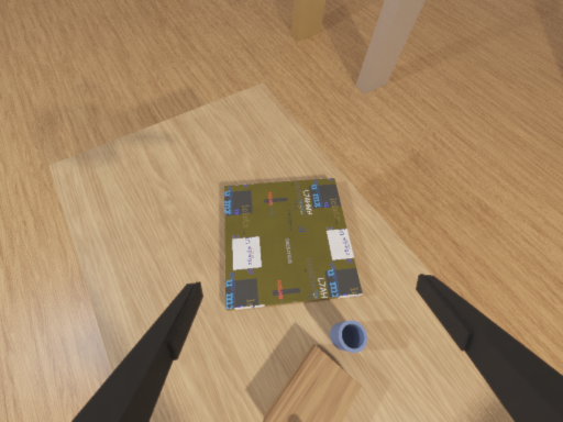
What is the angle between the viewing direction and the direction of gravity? 26°
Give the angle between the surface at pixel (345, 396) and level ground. 0°
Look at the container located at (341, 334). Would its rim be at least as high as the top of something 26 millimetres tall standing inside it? yes
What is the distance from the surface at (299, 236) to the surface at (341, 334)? 170 millimetres
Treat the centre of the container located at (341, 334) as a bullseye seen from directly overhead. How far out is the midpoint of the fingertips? 101 millimetres
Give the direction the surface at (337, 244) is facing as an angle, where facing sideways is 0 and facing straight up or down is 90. 90°
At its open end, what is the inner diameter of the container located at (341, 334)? 32 millimetres
